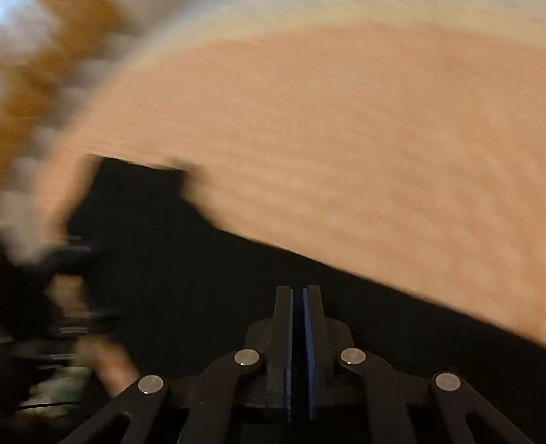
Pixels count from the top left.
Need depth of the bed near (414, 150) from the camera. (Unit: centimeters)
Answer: It's roughly 16.9 cm from the lens.
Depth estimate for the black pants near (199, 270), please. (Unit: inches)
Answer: Roughly 7.9 in from the viewpoint.
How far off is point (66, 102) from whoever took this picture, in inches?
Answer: 51.0 in from the camera.
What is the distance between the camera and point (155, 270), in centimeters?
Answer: Roughly 23.2 cm from the viewpoint.
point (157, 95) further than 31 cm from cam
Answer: yes
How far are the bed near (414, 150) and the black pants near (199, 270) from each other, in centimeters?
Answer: 15.7 cm
